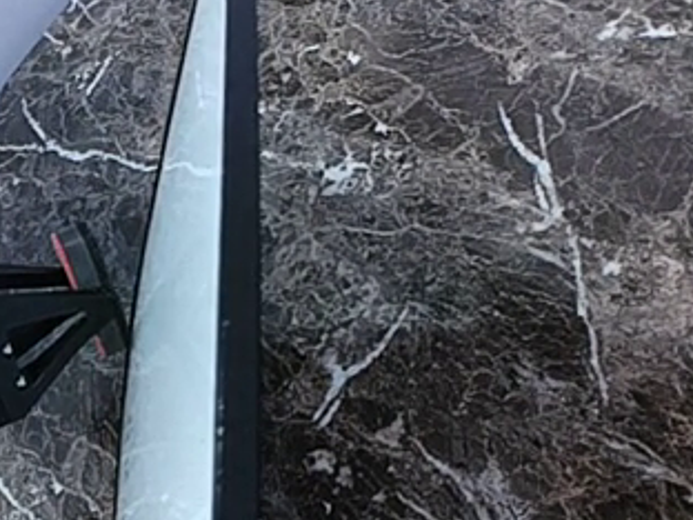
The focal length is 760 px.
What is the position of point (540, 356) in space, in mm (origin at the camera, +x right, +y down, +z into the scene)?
(86, 41, 328)

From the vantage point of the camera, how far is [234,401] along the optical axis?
98 mm

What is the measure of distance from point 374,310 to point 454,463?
0.088 meters

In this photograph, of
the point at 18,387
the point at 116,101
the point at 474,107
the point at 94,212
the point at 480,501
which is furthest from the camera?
the point at 116,101

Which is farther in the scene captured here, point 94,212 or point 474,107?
point 94,212

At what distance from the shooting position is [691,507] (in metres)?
0.272

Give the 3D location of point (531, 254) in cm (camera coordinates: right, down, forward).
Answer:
(8.7, -0.3, 35.2)

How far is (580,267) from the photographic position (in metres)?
0.339

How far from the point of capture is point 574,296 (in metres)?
0.334

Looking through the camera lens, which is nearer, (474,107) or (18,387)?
(18,387)

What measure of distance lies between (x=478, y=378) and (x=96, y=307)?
192 mm

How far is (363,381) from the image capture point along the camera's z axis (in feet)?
1.172

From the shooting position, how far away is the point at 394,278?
377 millimetres

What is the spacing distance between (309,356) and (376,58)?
189 mm

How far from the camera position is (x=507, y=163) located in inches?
14.98

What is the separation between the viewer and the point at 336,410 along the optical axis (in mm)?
356

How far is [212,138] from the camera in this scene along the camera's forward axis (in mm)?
136

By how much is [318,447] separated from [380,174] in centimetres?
15.0

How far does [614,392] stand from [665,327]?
0.118 feet

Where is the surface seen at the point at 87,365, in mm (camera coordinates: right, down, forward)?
(-155, 63, 434)

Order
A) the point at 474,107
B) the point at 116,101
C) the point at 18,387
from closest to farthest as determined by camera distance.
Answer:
the point at 18,387 < the point at 474,107 < the point at 116,101

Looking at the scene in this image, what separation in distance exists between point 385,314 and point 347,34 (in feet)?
0.651

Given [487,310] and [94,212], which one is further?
[94,212]
